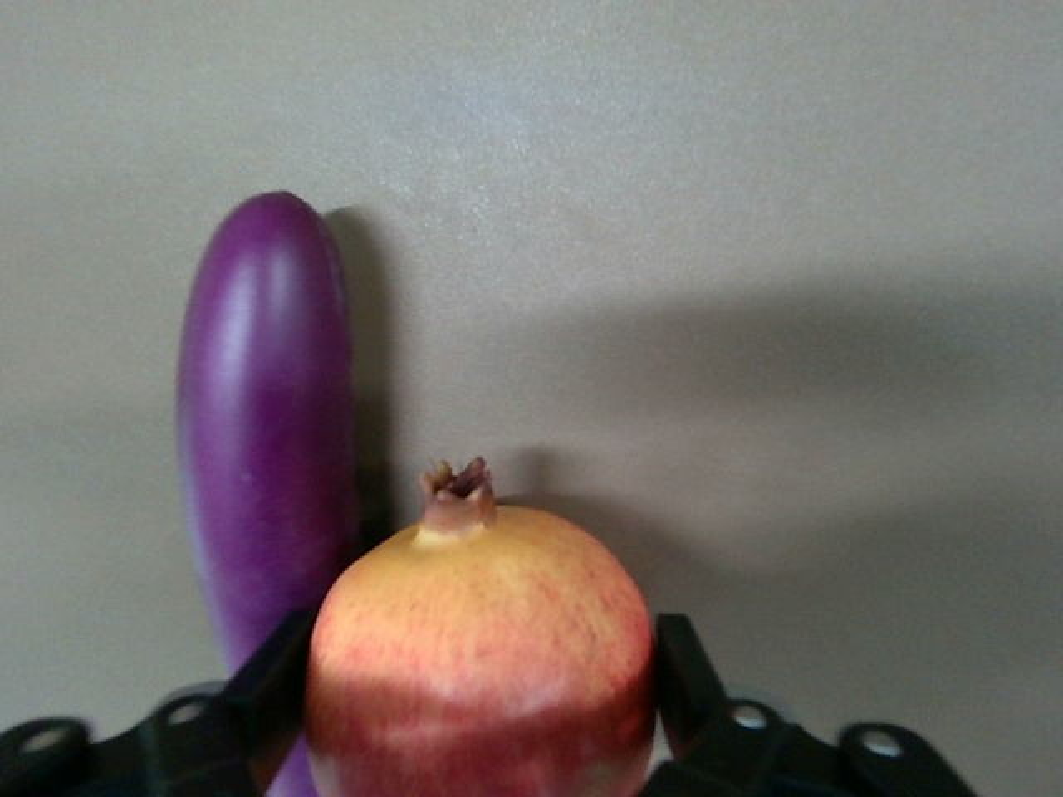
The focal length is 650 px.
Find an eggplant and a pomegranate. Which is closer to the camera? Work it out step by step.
Eggplant: pixel (268, 447), depth ≈ 14.4 cm
Pomegranate: pixel (482, 648), depth ≈ 11.4 cm
Compare the depths: 11.4 < 14.4
Answer: pomegranate
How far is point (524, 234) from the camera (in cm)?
15.7
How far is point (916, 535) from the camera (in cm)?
15.1
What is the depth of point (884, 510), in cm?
15.1
